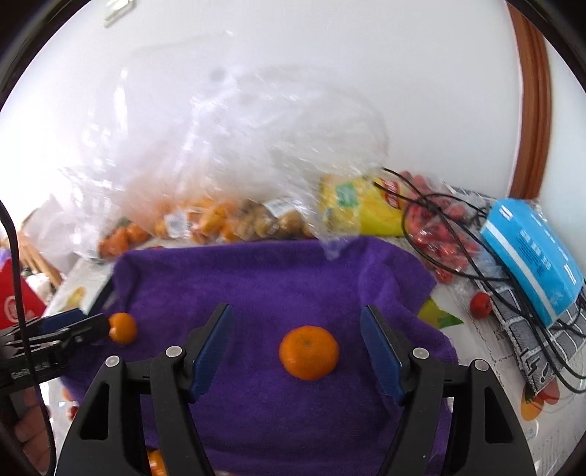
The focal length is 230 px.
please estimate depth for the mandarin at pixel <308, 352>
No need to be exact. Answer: Approximately 0.14 metres.
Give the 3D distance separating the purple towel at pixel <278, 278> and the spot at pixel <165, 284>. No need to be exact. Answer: About 0.14 metres, straight-line.
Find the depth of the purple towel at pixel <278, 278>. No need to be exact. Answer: The depth is 0.24 metres.
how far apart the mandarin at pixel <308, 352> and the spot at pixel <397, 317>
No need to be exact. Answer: About 0.07 metres.
